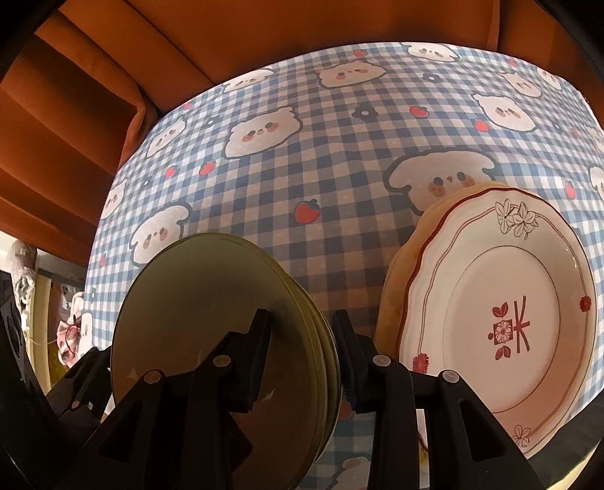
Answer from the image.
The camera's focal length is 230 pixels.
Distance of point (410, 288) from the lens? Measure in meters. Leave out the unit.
0.102
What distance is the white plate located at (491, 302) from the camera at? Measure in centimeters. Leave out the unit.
10.8
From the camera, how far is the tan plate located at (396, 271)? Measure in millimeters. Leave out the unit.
118
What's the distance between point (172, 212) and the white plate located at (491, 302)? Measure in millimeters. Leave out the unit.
322
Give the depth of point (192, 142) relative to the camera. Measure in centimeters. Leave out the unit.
28.9
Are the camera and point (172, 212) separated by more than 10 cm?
yes
